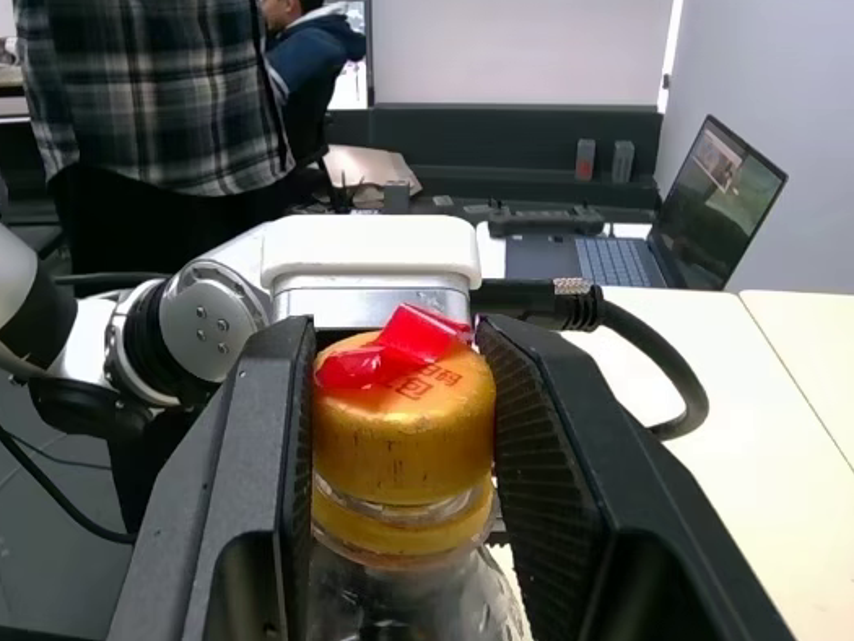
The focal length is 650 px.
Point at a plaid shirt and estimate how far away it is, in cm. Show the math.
Position in the image: (169, 30)
Edge pixels: (20, 52), (261, 18)
Span in the image = √((261 − 20)² + (52 − 18)²) = 243 px
Actual span ≈ 28.9 cm
Depth = focal length × actual span ÷ span in the image = 650 × 28.9 ÷ 243 = 77.3 cm
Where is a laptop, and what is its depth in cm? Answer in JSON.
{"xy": [713, 202], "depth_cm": 90.7}
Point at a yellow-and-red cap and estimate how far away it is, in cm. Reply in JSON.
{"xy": [402, 389], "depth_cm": 8.9}
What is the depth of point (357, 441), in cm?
8.5
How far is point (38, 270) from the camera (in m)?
0.318
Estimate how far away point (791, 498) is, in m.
0.396
